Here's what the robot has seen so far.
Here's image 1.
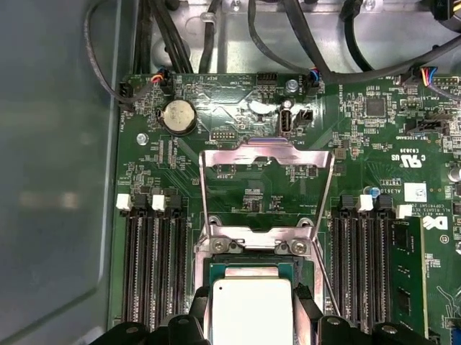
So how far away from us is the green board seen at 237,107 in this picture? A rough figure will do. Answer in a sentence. That's 181 mm.
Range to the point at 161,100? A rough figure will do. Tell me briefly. Close to 183 mm.
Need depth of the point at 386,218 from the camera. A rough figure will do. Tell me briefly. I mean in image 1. Looks like 159 mm.
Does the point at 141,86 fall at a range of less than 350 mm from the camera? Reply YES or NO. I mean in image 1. YES
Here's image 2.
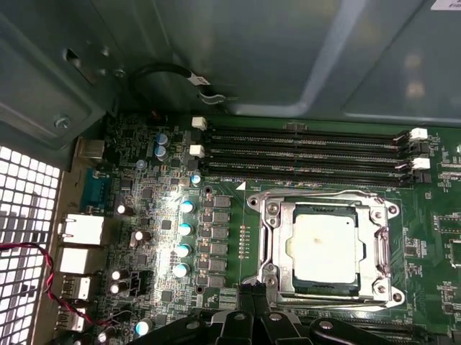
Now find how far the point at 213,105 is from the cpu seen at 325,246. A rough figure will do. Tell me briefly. Close to 122 mm.
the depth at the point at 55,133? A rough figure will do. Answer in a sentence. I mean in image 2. I'd say 145 mm.
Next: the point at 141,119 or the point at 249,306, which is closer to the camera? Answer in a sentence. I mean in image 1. The point at 249,306 is the nearer one.
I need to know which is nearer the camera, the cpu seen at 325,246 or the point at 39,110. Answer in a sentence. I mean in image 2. The point at 39,110 is the nearer one.
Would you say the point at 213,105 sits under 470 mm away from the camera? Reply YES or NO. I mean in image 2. YES
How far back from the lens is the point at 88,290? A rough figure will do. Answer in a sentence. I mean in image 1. The camera is 154 mm from the point at 88,290.
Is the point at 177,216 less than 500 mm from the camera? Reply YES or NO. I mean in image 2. YES
